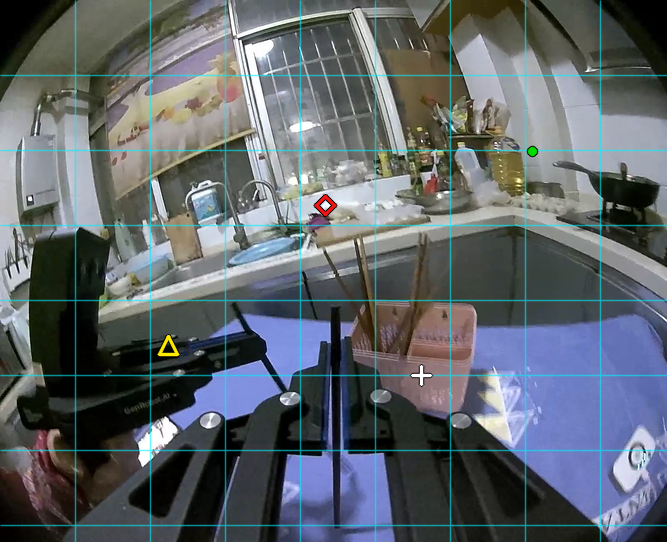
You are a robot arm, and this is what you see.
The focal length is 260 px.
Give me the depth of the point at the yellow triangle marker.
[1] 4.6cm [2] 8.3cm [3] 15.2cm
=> [3] 15.2cm
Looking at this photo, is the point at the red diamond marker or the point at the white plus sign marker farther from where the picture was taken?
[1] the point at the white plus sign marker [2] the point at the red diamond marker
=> [2] the point at the red diamond marker
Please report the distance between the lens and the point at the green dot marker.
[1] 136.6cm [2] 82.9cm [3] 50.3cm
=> [2] 82.9cm
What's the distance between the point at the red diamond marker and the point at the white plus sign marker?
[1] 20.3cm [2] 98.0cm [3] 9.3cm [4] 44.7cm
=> [2] 98.0cm
